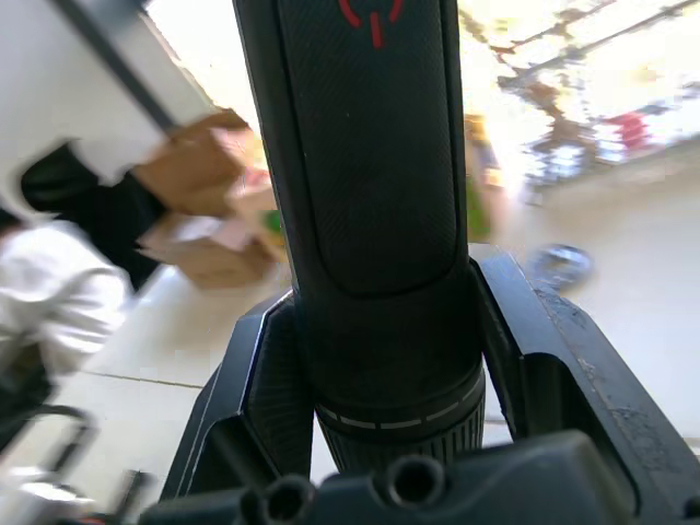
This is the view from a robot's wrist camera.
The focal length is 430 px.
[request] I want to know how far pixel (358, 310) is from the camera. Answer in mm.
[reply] 72
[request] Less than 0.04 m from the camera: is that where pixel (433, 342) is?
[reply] No.
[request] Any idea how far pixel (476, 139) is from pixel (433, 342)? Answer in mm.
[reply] 308
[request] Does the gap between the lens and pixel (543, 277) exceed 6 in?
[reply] Yes.
